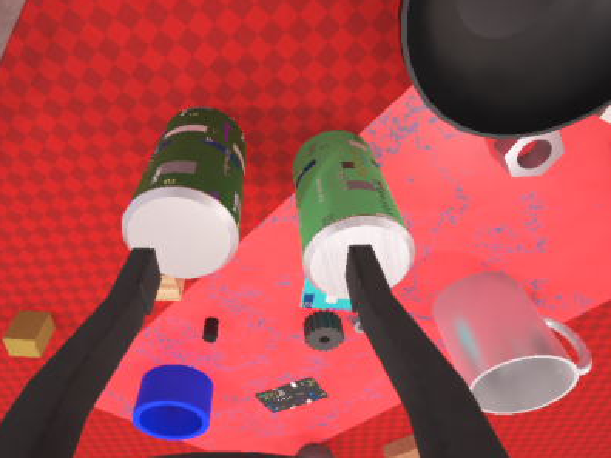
[request] What's the camera's distance to the point at (533, 299), in meters? Round it. Return JSON.
[reply] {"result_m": 0.46}
[request] Tell me which of the nut near (529, 159) and the gear near (323, 330) is more distant from the lens. Return JSON.
[reply] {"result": "gear"}
[request] Tell me the distance from the viewpoint to the can near (190, 195). Use meters. Round it. Return JSON.
[reply] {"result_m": 0.21}
[request] What's the distance to the point at (187, 290) from the camera position, in meters? Round it. Return JSON.
[reply] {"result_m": 0.42}
[request] Quick one: depth of the mug near (500, 335), in meters? Round it. Return JSON.
[reply] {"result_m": 0.37}
[request] Depth reading at the cap near (210, 329), in meters? Round it. Return JSON.
[reply] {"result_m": 0.43}
[request] How far away from the viewer does the point at (91, 434) sit, in meters? Round it. Return JSON.
[reply] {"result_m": 0.58}
[request] How far from the camera would you say the point at (423, 222) is, in meters? Round it. Return JSON.
[reply] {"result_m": 0.39}
